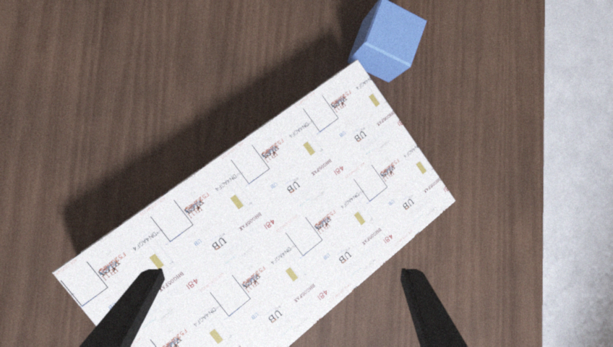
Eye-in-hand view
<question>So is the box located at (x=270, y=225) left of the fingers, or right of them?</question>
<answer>left</answer>
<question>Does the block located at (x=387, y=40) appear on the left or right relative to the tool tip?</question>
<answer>right</answer>
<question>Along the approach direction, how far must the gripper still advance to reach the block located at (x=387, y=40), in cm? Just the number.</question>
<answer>18.0</answer>
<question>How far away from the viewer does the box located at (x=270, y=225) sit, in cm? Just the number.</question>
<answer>22.1</answer>
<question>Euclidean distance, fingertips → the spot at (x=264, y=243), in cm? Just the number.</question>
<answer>11.8</answer>
